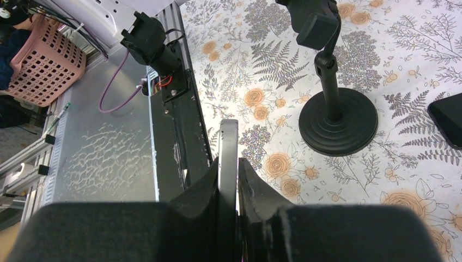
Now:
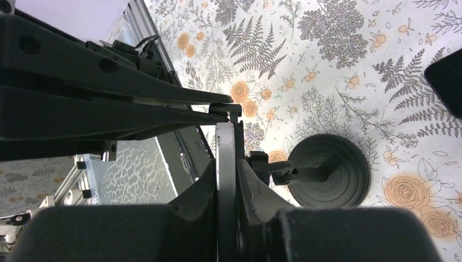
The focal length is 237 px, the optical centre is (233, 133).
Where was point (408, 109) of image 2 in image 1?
[411, 135]
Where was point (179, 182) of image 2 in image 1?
[164, 171]
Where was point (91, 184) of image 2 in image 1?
[52, 161]
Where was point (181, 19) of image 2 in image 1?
[213, 30]
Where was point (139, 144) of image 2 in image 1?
[129, 128]
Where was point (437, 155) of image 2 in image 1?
[434, 178]
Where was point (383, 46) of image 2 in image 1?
[394, 82]
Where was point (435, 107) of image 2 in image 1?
[434, 137]
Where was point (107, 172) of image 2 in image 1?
[78, 151]
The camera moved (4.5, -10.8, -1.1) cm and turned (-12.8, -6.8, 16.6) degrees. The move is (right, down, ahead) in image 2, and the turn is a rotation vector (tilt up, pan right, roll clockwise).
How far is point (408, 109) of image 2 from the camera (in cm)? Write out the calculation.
In image 1: (411, 135)
Lens distortion: small
Without the rotation = (411, 135) rotated by (12.8, 6.8, -16.6) degrees = (454, 15)
Disparity in y = 15 − 109 = -94 px
Pixels from centre = 15 − 133 = -118 px
Depth = (focal length × move down − pixels from centre × move ahead) ÷ disparity = (237 × (-10.8) − (-118) × (-1.1)) ÷ (-94) = (-2559.6 − 129.8) ÷ (-94) = -2689.4 ÷ (-94) = 28.6 cm
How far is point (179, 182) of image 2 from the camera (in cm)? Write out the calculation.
In image 1: (164, 171)
Lens distortion: small
Without the rotation = (164, 171) rotated by (12.8, 6.8, -16.6) degrees = (200, 131)
Disparity in y = 131 − 182 = -51 px
Pixels from centre = 131 − 133 = -2 px
Depth = (focal length × move down − pixels from centre × move ahead) ÷ disparity = (237 × (-10.8) − (-2) × (-1.1)) ÷ (-51) = (-2559.6 − 2.2) ÷ (-51) = -2561.8 ÷ (-51) = 50.2 cm
